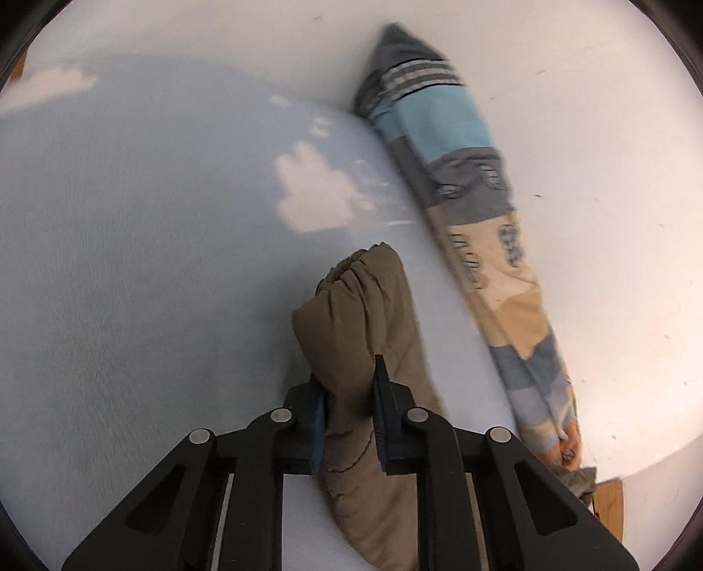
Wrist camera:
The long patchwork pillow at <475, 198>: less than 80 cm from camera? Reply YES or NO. YES.
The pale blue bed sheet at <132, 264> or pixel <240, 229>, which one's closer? The pale blue bed sheet at <132, 264>.
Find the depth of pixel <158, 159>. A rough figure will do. 13 cm.
